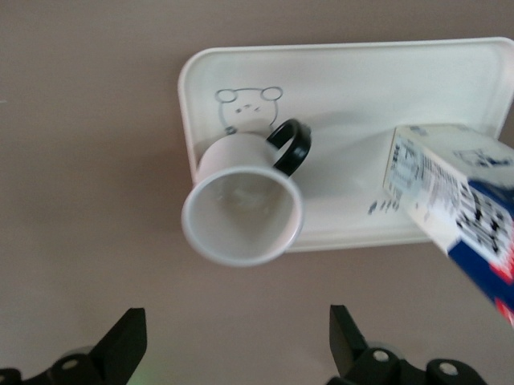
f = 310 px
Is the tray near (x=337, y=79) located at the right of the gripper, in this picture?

Yes

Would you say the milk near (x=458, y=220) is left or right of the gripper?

Right

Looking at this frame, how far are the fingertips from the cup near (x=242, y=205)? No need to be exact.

17cm

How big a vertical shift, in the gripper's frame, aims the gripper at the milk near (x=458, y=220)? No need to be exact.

Up 4cm

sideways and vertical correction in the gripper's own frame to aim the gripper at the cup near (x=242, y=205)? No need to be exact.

Left 1cm; up 4cm

